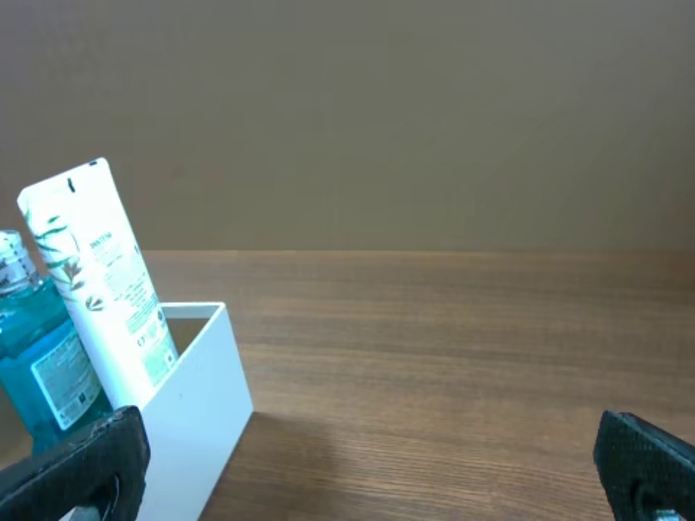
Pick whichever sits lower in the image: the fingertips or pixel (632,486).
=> pixel (632,486)
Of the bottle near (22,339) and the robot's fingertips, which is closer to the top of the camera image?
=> the bottle near (22,339)
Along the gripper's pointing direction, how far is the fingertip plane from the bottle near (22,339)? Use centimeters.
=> around 16.6 cm
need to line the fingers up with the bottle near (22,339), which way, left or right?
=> left
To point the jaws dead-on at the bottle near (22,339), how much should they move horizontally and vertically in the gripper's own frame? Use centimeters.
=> 22.3 cm left, then 9.2 cm down
